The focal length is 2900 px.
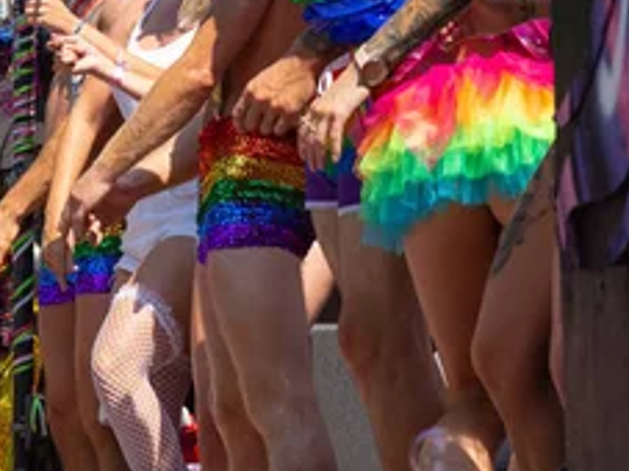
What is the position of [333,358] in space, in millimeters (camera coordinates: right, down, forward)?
(51, 326, 7714)

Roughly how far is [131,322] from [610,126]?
4.17m

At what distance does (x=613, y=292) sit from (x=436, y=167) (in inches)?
90.2

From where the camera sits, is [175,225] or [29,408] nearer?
[175,225]

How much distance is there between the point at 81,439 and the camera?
7.59m

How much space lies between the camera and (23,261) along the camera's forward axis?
8.22 metres

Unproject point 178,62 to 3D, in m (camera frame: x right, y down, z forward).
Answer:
(-0.28, -0.36, 5.99)

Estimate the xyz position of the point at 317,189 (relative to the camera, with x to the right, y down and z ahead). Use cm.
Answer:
(1, -9, 580)

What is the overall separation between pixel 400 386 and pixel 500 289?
2.72 ft

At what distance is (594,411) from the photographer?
8.70 feet

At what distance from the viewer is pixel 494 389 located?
4.65 metres

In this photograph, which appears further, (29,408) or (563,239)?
(29,408)

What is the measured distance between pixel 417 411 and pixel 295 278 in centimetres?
50

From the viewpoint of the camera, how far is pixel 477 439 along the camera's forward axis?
194 inches

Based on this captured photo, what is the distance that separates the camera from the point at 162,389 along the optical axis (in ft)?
22.1

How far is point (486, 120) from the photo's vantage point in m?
4.90

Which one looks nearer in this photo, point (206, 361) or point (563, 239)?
point (563, 239)

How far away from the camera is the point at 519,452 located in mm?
4705

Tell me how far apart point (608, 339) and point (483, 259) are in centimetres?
237

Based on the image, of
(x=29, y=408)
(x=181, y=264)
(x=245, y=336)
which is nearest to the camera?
(x=245, y=336)

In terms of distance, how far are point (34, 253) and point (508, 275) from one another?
374cm

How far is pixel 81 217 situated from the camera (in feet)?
21.2

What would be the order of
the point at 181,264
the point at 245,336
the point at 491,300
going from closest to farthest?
the point at 491,300
the point at 245,336
the point at 181,264
